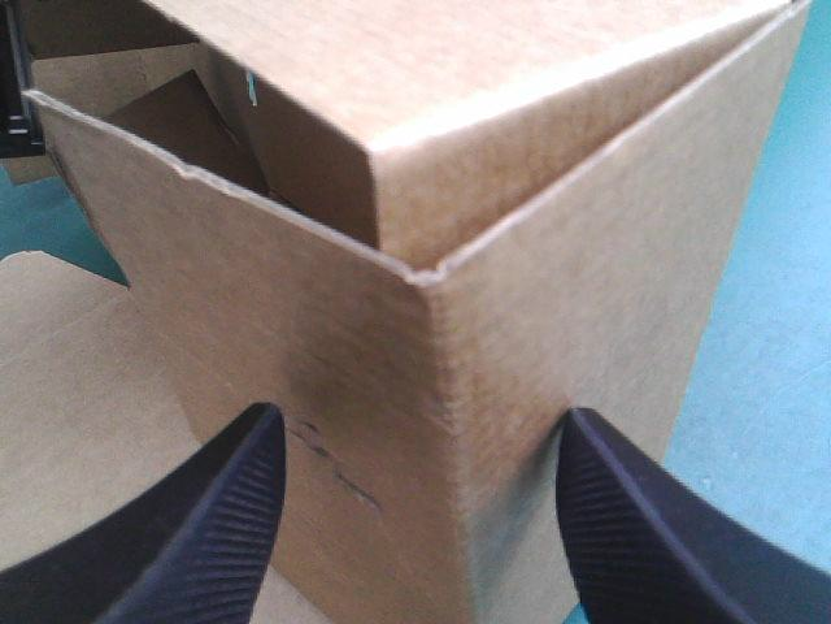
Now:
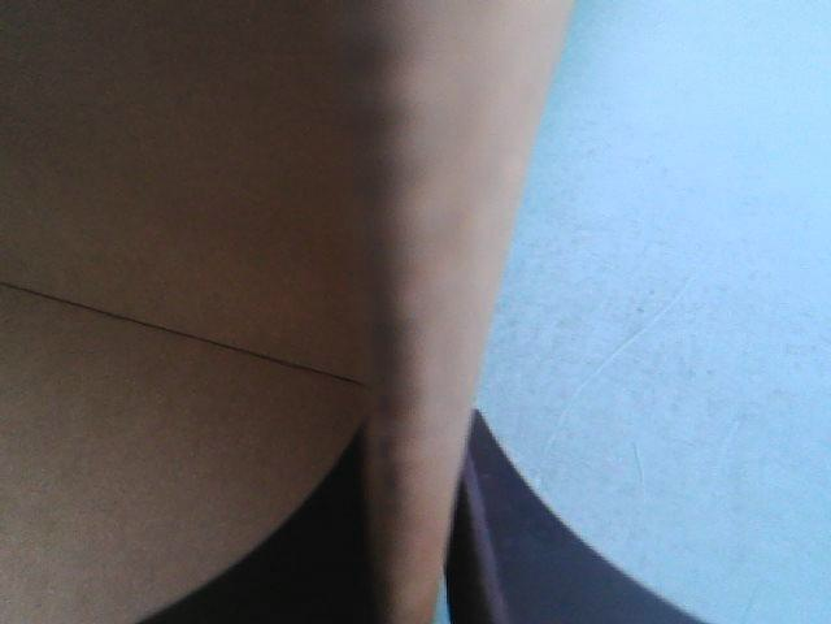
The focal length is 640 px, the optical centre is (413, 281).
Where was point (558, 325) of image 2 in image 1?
[766, 340]
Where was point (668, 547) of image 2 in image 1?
out of view
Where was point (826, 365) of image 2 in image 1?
out of view
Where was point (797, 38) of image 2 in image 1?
out of view
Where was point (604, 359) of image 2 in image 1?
[807, 371]
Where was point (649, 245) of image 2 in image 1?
out of view
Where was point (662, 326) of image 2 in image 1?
out of view
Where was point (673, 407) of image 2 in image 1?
out of view
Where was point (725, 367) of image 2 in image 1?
out of view
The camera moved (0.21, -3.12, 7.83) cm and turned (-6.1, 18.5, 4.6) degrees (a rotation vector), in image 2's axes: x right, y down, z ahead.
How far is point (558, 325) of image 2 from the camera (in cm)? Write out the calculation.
In image 1: (766, 340)
Lens distortion: small
Without the rotation = (766, 340) rotated by (6.1, -18.5, -4.6) degrees = (530, 251)
Shift in y = 251 − 325 = -74 px
Pixels from centre = 251 − 281 = -30 px
Depth = (focal length × move down − pixels from centre × move ahead) / shift = (640 × (-3.12) − (-30) × 7.83) / (-74) = (-1996.8 − (-234.9)) / (-74) = -1761.9 / (-74) = 23.8 cm
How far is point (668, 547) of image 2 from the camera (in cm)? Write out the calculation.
In image 1: out of view, so can't triangulate
Estimated depth ≈ 19.6 cm
